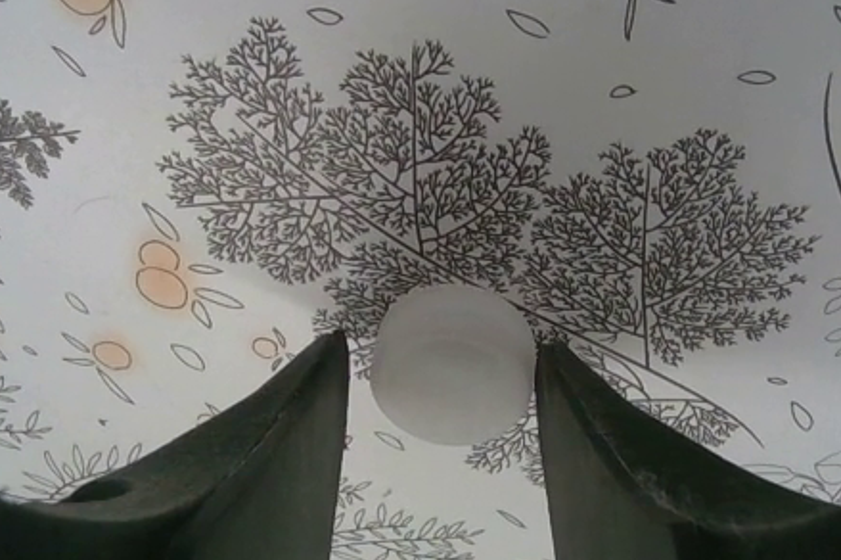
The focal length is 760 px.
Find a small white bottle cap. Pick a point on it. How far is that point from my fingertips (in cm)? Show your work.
Where the fingertips would meet: pixel (441, 355), depth ≈ 14.9 cm
Small white bottle cap: pixel (451, 367), depth ≈ 14.1 cm
Forward = object depth - fingertip depth = 14.1 - 14.9 = -0.8 cm
Right of the fingertips ≈ 0.2 cm
Down from the fingertips ≈ 0.1 cm
Total distance = √(forward² + right² + down²) = √((-0.8)² + 0.2² + 0.1²) = 0.8 cm
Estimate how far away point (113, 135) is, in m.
0.14
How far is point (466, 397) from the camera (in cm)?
14.4
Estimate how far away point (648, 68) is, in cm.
12.3
